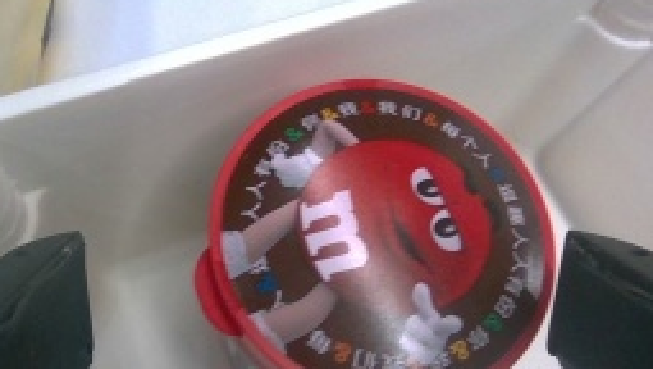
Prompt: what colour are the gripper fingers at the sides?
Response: they're a dark, blackish colour.

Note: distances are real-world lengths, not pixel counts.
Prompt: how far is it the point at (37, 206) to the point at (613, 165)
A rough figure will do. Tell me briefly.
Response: Somewhere around 17 cm.

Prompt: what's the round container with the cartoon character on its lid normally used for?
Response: holding candy

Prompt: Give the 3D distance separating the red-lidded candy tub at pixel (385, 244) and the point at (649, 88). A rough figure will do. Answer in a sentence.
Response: My estimate is 11 cm.

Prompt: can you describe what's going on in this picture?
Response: a round tub with a cartoon m&m's character on its lid is sitting inside a white plastic bin. chinese characters and colourful ampersands run around the edge of the lid. two dark gripper fingers poke in from the left and right sides of the view.

